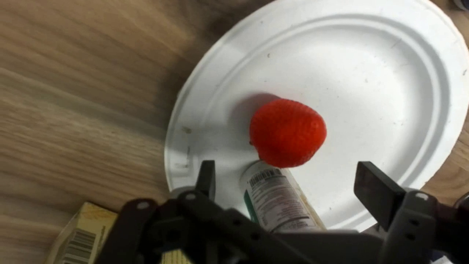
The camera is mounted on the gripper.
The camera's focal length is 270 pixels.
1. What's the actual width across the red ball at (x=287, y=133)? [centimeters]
Around 4 cm across.
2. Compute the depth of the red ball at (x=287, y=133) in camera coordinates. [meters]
About 0.15 m from the camera.
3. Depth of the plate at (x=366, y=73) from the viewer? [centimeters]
Roughly 18 cm from the viewpoint.
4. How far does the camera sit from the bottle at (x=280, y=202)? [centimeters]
The bottle at (x=280, y=202) sits about 17 cm away.
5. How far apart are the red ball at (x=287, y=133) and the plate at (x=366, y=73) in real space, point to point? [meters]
About 0.08 m.
